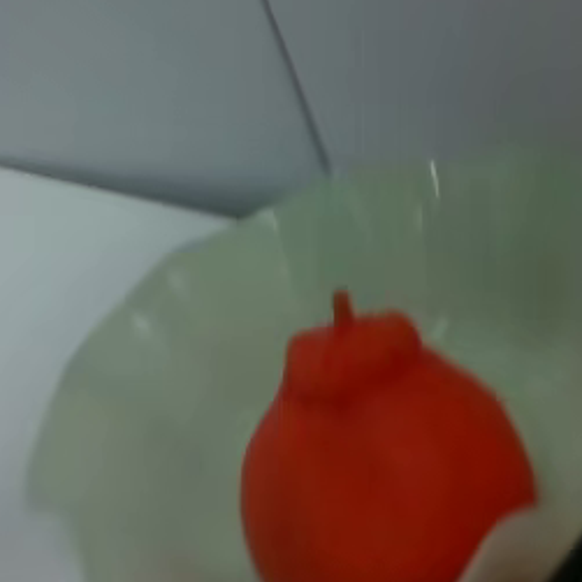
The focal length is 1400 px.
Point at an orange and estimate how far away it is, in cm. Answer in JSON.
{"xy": [379, 471], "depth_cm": 38.2}
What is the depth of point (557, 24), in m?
0.460
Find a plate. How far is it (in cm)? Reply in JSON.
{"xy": [114, 427], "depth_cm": 46.6}
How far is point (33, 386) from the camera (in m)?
0.583
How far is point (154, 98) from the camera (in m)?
0.650
